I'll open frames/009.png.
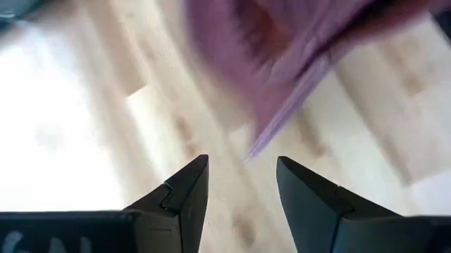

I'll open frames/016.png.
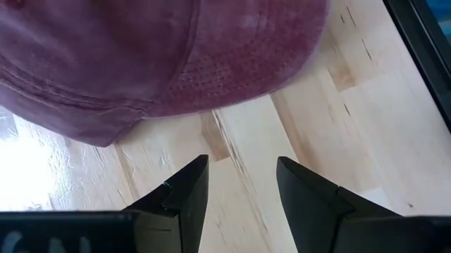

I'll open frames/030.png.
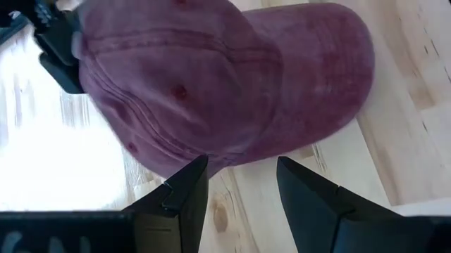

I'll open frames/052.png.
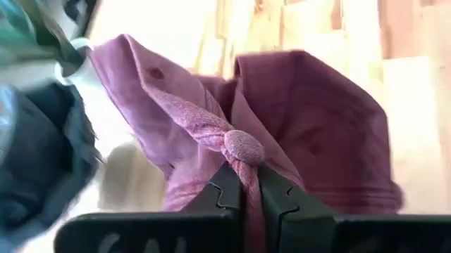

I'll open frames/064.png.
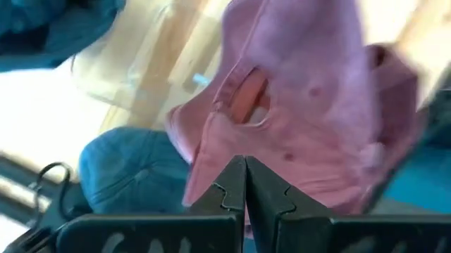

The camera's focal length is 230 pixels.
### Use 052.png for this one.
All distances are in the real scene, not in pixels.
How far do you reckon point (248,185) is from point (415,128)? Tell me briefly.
Point (248,185) and point (415,128) are 263 millimetres apart.

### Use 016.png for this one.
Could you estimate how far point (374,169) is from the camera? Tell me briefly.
The z-distance from the camera to point (374,169) is 153 millimetres.

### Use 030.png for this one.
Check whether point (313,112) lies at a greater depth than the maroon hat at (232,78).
Yes

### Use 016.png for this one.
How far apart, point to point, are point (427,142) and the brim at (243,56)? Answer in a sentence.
Point (427,142) and the brim at (243,56) sit about 135 millimetres from each other.

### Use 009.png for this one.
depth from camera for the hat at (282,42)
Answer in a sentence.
Measured from the camera, the hat at (282,42) is 233 millimetres away.

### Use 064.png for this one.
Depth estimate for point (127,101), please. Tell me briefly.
Point (127,101) is at a depth of 341 millimetres.

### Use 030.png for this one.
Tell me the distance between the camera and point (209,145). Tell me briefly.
The camera is separated from point (209,145) by 156 millimetres.

